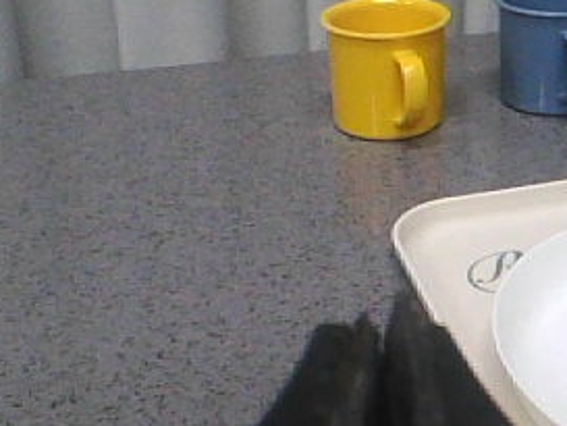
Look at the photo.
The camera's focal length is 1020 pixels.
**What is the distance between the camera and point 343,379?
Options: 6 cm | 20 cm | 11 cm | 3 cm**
11 cm

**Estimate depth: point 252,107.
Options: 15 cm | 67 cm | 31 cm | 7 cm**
67 cm

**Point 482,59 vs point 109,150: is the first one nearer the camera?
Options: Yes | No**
No

